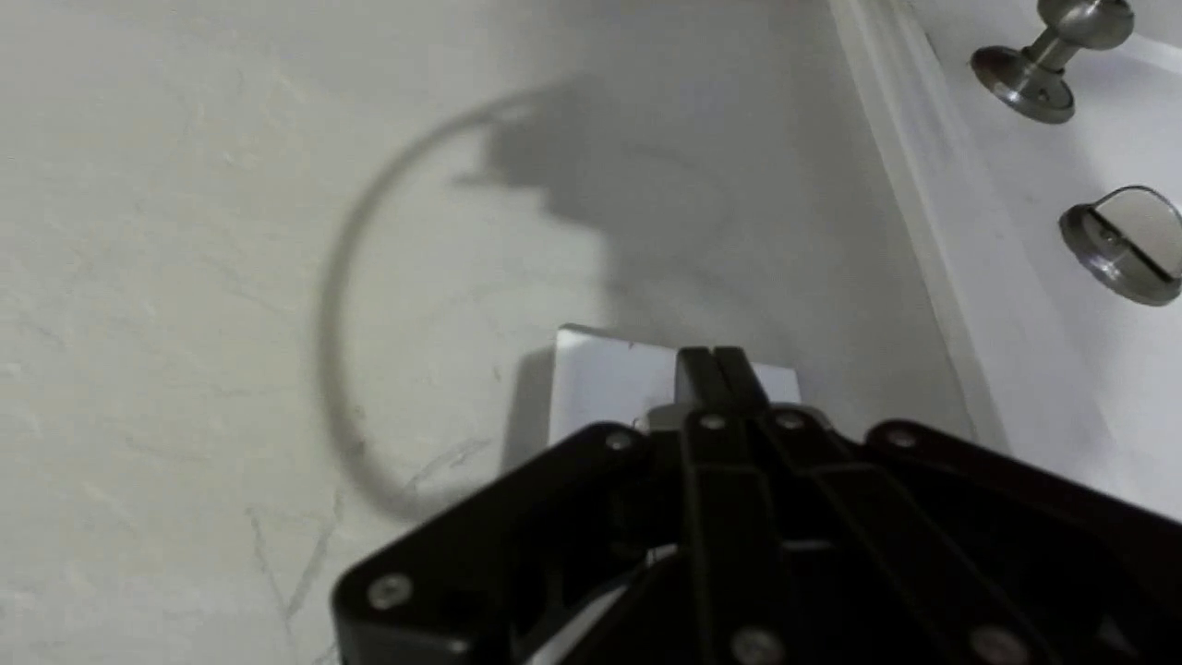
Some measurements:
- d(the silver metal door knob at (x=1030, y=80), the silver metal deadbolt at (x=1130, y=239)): 13.2 centimeters
